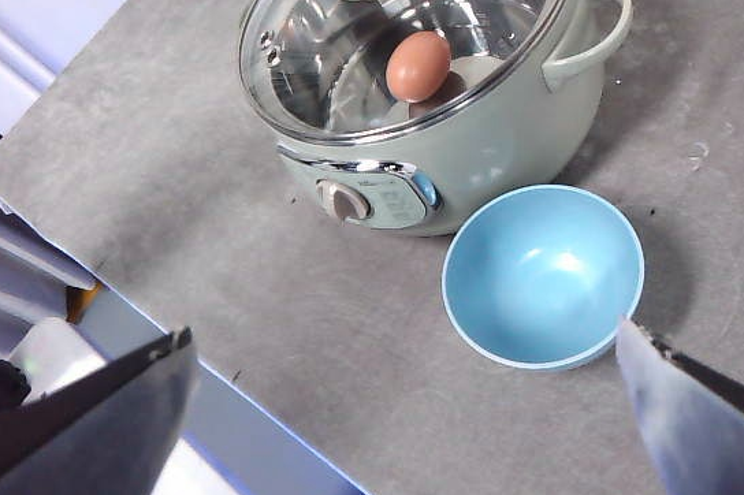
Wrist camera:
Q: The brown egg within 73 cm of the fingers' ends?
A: Yes.
